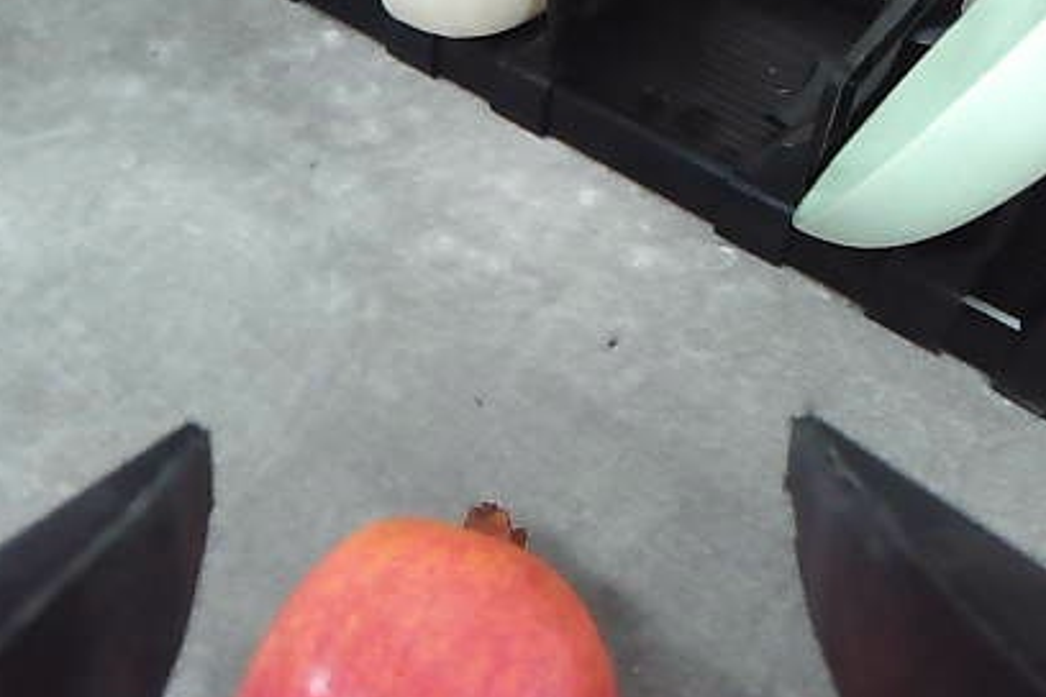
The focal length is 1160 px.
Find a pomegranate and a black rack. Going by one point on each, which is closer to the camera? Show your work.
Pomegranate: pixel (431, 664), depth ≈ 21.4 cm
Black rack: pixel (716, 62), depth ≈ 40.6 cm
Comparison: 21.4 < 40.6
Answer: pomegranate
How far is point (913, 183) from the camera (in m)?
0.244
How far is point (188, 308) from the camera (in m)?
0.358
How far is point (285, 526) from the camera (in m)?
0.309
